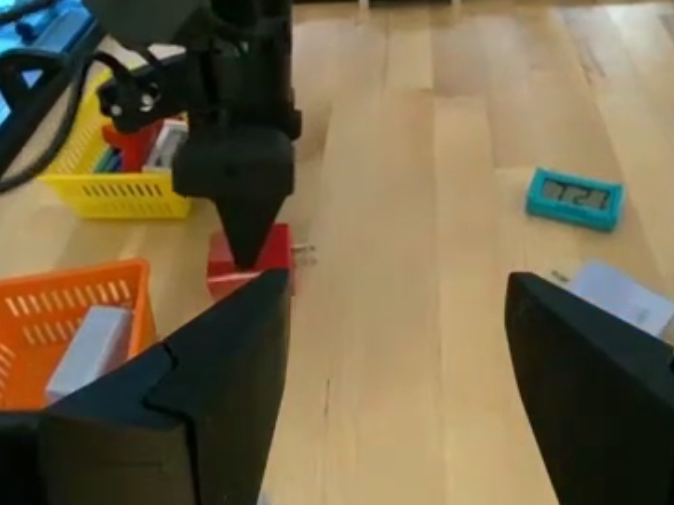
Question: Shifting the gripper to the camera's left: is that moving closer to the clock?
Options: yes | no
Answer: no

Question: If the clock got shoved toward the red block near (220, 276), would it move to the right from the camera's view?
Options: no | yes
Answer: no

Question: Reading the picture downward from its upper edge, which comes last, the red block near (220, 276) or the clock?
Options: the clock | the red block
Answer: the red block

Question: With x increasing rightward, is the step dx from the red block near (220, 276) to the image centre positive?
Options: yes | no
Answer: yes

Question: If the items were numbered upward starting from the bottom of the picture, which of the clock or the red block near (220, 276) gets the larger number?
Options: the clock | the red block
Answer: the clock

